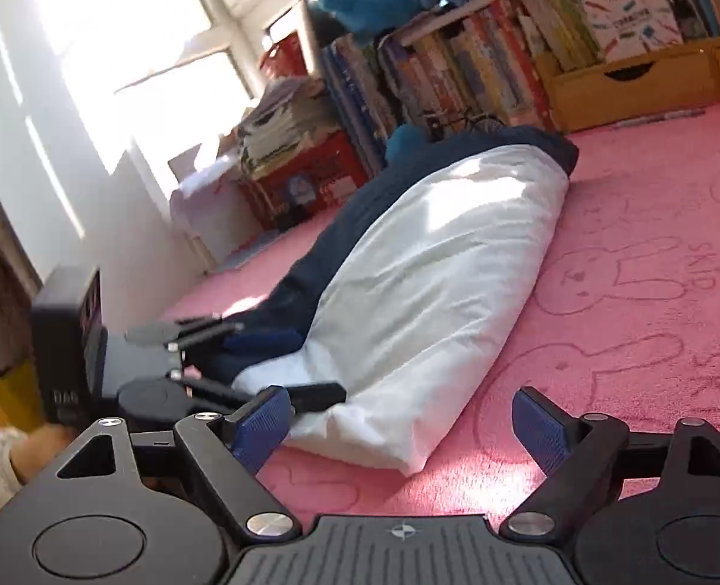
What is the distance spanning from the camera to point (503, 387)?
8.65 inches

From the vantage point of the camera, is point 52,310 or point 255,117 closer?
point 52,310

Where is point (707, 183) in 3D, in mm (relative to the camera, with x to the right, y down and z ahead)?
(276, -89, 270)

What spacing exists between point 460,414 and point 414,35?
24.74 inches

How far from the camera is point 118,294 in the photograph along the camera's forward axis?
2.678ft

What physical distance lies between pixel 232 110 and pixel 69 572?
118.4 centimetres

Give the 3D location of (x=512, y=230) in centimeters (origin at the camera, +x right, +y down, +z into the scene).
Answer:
(10.0, -4.1, 28.0)

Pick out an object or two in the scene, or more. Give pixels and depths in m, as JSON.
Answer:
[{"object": "garment", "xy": [441, 260], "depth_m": 0.279}]

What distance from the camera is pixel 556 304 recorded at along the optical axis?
0.254 m

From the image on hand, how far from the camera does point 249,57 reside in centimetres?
106.4

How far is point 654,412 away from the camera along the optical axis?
5.98 inches

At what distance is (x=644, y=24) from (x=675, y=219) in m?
0.343

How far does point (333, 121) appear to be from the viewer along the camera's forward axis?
30.73 inches

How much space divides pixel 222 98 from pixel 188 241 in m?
0.401

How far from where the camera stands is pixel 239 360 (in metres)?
0.320

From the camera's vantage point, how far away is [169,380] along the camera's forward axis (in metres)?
0.249

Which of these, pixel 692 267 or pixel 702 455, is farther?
pixel 692 267

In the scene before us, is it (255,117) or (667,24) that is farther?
(255,117)
